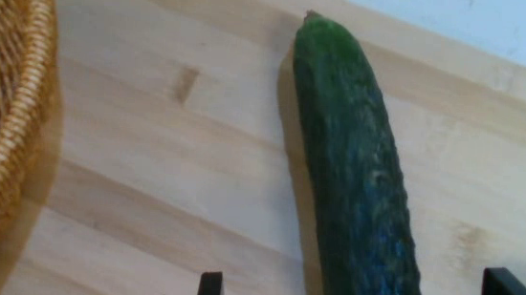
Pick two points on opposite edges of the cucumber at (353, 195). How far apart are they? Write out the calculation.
Real size ≈ 3.7 cm
Opposite edges: (313, 201), (403, 189)
Apparent size = √((403 − 313)² + (201 − 189)²) = 91 px
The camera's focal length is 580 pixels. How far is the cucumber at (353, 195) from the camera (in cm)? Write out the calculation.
Distance from the camera = focal length × real size ÷ apparent size = 580 × 3.7 ÷ 91 = 23.6 cm
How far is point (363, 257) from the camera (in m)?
0.223
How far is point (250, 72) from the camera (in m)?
0.290
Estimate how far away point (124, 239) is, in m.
0.258
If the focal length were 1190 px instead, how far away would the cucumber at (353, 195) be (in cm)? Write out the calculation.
Distance from the camera = focal length × real size ÷ apparent size = 1190 × 3.7 ÷ 91 = 48.4 cm
